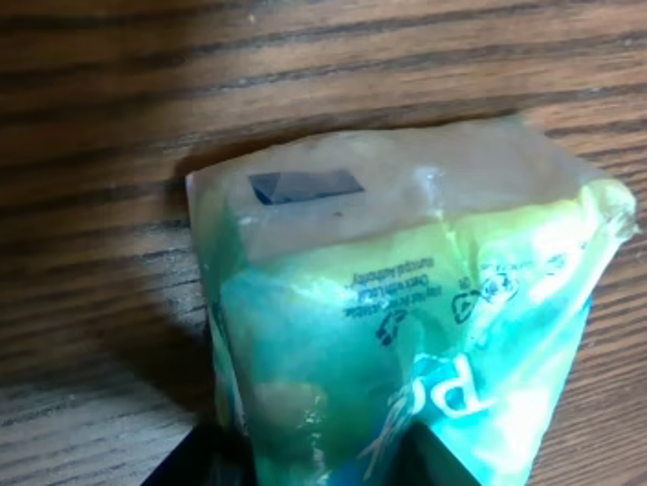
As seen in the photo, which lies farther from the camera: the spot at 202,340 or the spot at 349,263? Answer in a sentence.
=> The spot at 202,340 is further.
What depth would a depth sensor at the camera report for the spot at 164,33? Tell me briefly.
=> 6.6 cm or so.
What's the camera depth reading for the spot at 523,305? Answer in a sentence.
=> The spot at 523,305 sits about 7.9 cm away.
